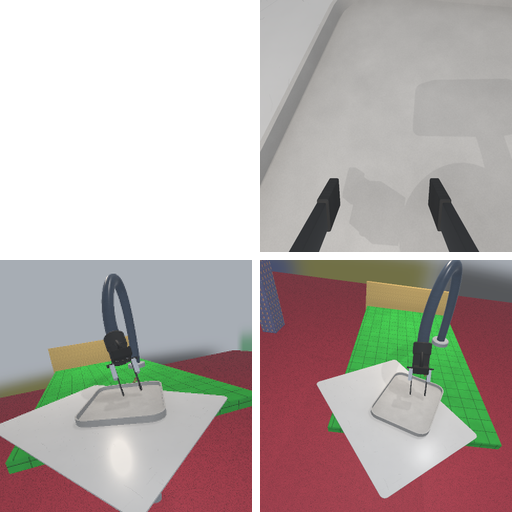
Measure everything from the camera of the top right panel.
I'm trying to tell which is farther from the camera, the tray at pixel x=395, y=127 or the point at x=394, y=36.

point at x=394, y=36

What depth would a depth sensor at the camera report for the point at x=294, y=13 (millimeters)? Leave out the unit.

174

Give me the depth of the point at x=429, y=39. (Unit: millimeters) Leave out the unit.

142

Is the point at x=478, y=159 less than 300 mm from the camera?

yes

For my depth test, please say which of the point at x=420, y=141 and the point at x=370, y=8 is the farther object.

point at x=370, y=8

